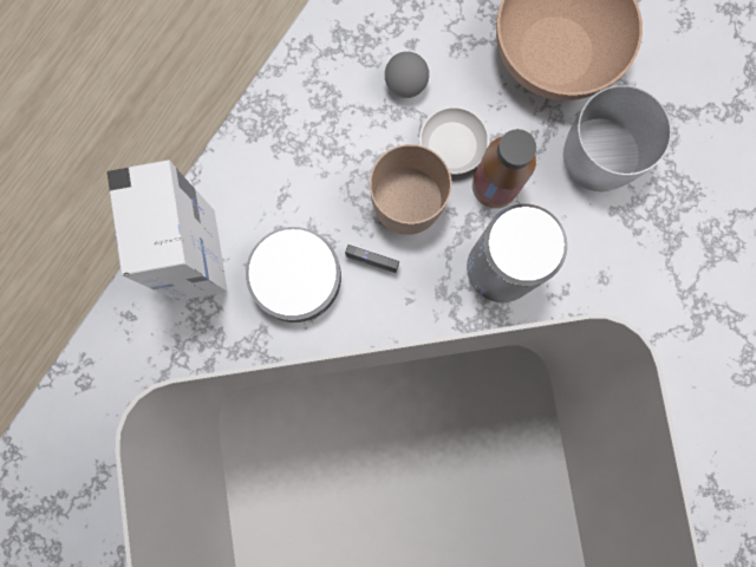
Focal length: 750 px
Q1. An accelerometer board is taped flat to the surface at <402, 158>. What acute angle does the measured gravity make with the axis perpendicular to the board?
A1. 87 deg.

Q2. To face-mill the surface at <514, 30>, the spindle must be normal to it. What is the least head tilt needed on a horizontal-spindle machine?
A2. 47 deg.

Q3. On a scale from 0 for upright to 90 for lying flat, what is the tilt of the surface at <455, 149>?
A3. 90 deg.

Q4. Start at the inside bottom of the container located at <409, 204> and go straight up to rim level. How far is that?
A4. 5.9 centimetres.

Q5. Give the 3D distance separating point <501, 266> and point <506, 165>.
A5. 8.7 centimetres.

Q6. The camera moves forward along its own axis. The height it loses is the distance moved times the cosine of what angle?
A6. 8 deg.

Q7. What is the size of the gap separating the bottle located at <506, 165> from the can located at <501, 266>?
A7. 2.5 centimetres.

